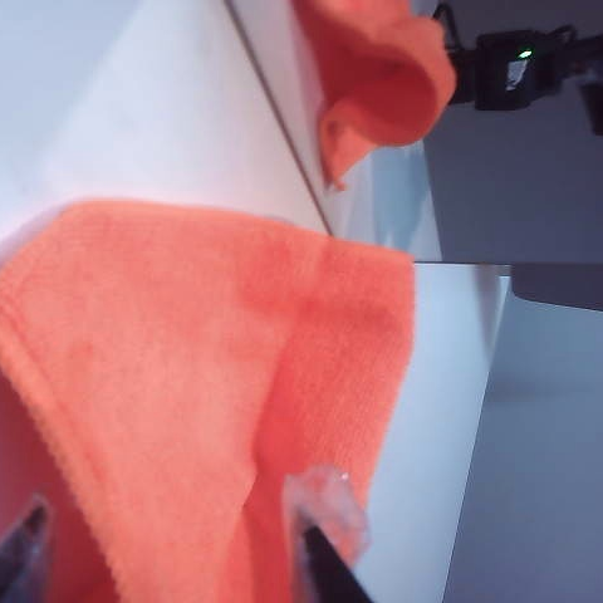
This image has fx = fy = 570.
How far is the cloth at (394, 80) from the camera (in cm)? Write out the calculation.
Actual size ~ 6.1 cm
Endpoints: (324, 93), (454, 70)
Size in pixels = sqrt((454 - 324)**2 + (93 - 70)**2) = 132 px
Distance = focal length * actual size / size in pixels = 570 * 6.1 / 132 = 26.3 cm
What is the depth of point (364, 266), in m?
0.21
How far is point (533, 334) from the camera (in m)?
1.32
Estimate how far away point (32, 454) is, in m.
0.15
